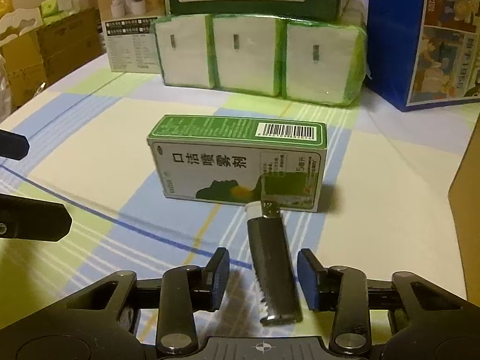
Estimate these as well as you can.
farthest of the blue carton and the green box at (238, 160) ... blue carton
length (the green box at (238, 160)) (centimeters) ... 11.4
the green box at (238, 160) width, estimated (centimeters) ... 6.0
